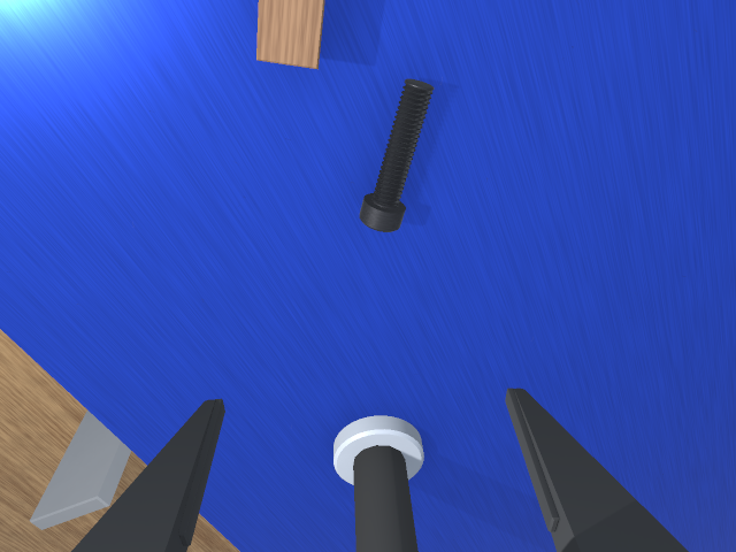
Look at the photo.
[INFO] measured depth of the point at <514, 380>: 20 inches
[INFO] measured depth of the bolt @ <397, 160>: 14 inches
[INFO] measured depth of the point at <661, 438>: 22 inches
[INFO] measured depth of the point at <510, 472>: 22 inches
[INFO] measured depth of the point at <468, 0>: 13 inches
[INFO] measured depth of the point at <321, 158>: 15 inches
[INFO] range to the point at <668, 43>: 13 inches
[INFO] the point at <538, 17> depth: 13 inches
